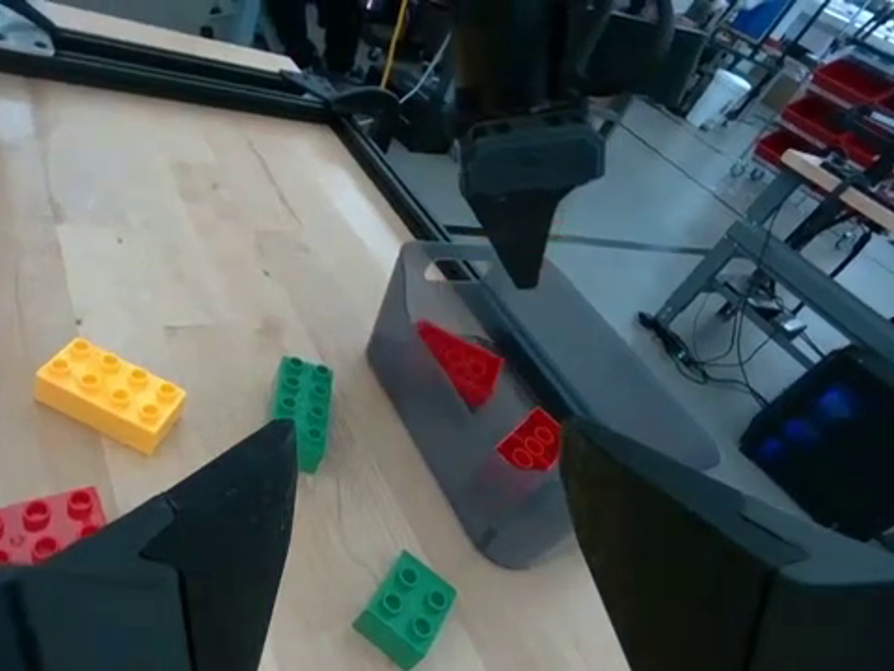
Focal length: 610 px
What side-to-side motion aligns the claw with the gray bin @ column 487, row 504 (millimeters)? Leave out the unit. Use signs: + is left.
-51
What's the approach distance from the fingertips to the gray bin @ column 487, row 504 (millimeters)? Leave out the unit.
171
